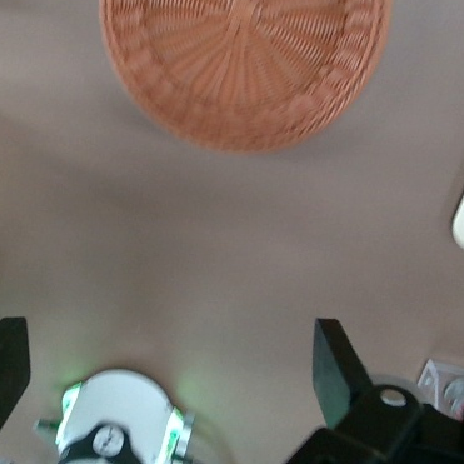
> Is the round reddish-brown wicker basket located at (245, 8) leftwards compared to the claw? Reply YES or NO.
NO
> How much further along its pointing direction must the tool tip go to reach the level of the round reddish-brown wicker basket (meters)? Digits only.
0.396
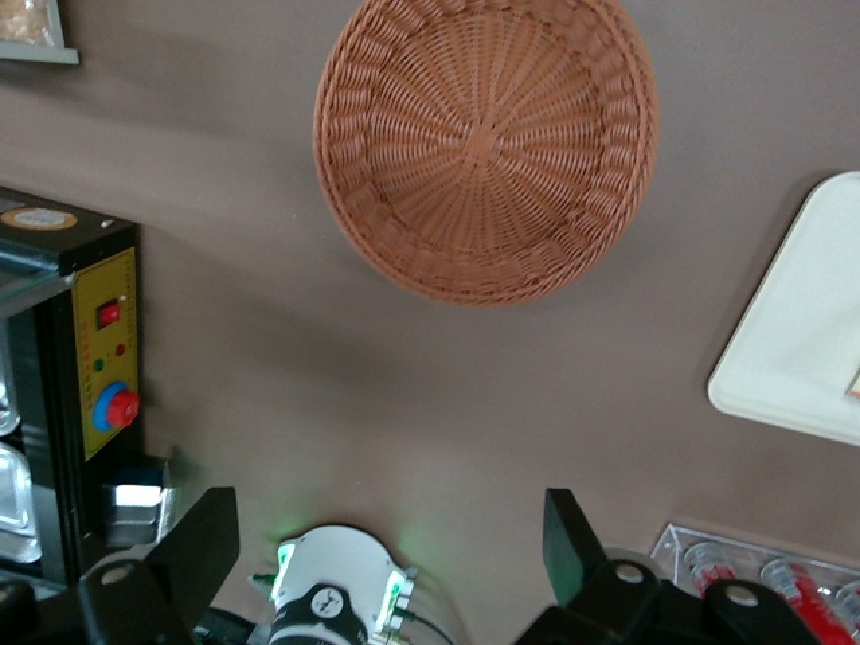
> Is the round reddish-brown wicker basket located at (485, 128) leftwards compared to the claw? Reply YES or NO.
NO
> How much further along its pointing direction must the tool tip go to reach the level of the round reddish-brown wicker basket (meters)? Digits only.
0.349
